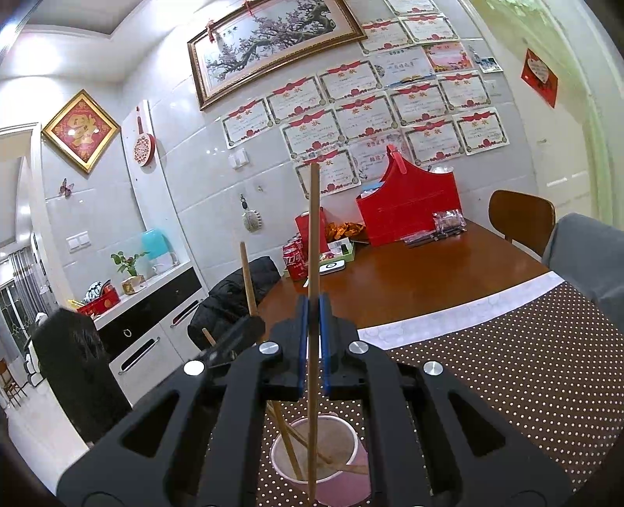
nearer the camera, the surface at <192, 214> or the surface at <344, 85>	surface at <344, 85>
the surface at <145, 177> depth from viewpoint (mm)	1323
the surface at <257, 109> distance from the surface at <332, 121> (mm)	399
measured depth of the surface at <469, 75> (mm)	800
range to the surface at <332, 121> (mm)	1037
